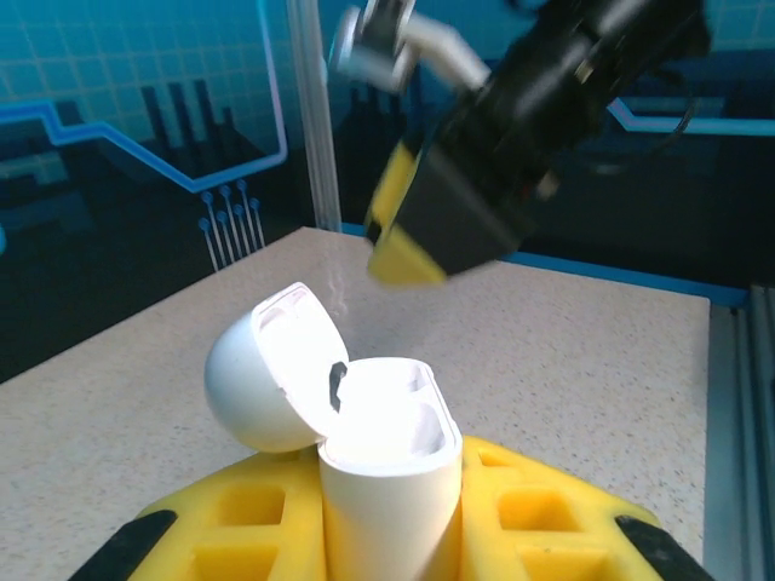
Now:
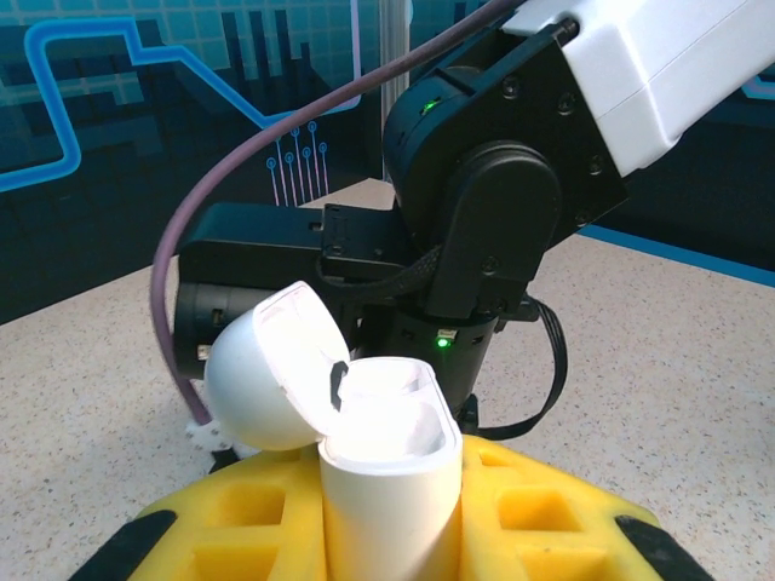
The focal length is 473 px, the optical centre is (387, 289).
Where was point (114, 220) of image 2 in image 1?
[44, 299]
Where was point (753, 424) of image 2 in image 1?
[667, 418]
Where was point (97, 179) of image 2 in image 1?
[23, 260]
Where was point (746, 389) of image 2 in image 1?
[659, 387]
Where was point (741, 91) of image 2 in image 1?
[620, 125]
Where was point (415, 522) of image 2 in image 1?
moved
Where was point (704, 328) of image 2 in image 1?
[619, 337]
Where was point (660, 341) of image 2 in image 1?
[583, 354]
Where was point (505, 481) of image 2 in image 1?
on the gripper
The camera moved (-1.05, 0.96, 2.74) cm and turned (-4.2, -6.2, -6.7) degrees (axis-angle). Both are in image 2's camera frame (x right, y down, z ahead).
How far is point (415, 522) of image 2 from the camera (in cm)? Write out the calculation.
Match in image 1: it moved, so can't triangulate
Depth ≈ 6.1 cm
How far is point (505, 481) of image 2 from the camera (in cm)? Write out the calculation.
Match in image 1: it moves with the camera, so can't triangulate
Depth ≈ 6.9 cm
